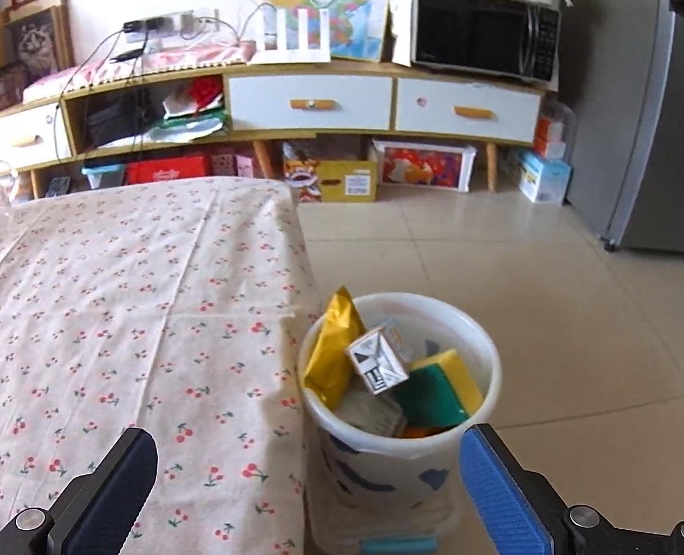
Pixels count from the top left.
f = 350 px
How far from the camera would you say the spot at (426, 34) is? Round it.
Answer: Somewhere near 102 cm.
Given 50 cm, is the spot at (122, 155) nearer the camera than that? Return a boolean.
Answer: False
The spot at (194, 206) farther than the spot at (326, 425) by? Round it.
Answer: 24 cm behind.
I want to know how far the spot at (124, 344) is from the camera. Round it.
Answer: Around 34 cm.
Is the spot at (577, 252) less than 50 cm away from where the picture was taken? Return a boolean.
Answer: False
